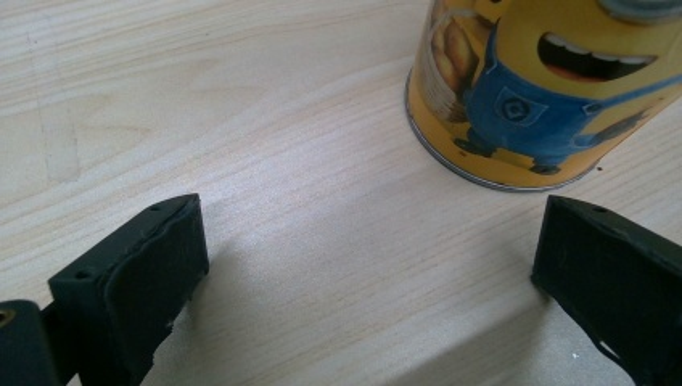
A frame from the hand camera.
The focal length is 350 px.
the yellow chips can seen at <521, 97> distance from lens	76 mm
the spot at pixel <311, 364> distance to camera	87 mm
estimated depth of the spot at pixel <221, 20>	143 mm
camera range to the spot at pixel <388, 296>	95 mm
3D distance between the yellow chips can seen at <521, 97> and the spot at pixel <555, 357>	66 mm
the spot at pixel <377, 296> camera distance	94 mm
est. distance the spot at pixel <377, 296> to the spot at pixel <221, 20>	125 mm
distance between the spot at pixel <208, 328> and the spot at pixel <311, 364>	28 mm
